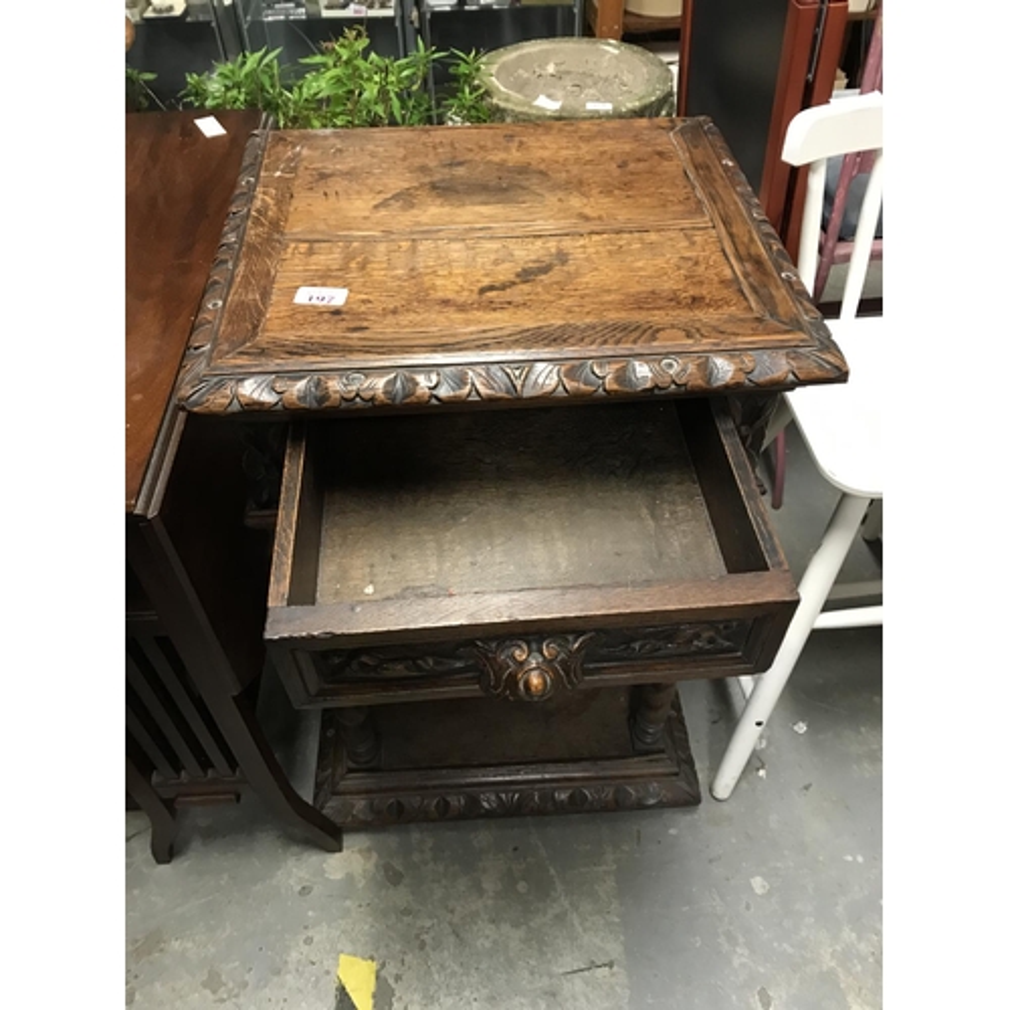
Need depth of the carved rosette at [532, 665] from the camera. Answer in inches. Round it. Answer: 36 in
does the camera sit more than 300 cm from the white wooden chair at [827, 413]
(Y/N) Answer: N
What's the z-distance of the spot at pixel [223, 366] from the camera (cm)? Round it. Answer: 95 cm
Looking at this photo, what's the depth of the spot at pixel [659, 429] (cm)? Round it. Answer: 116 cm
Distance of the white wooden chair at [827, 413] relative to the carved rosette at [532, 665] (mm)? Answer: 463 mm
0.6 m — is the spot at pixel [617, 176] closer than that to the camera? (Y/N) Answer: N
